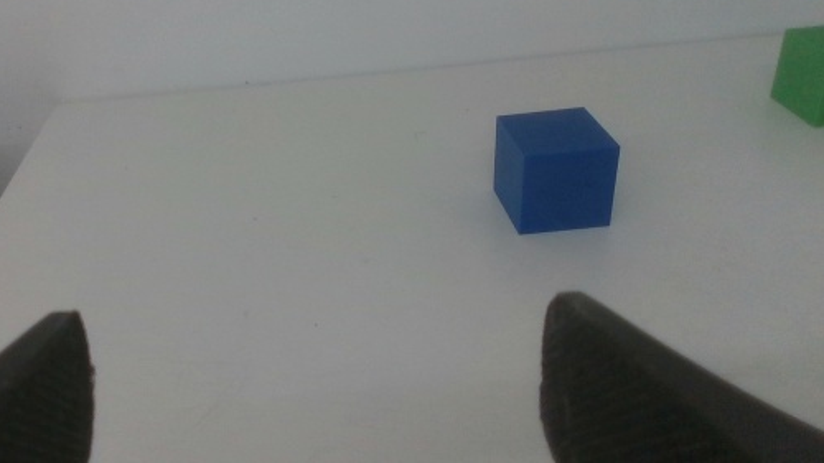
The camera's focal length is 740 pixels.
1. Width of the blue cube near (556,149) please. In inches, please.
2.6 in
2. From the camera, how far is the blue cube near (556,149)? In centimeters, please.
38.1 cm
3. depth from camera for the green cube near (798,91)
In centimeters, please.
48.8 cm
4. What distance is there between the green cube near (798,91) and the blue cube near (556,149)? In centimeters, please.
22.5 cm
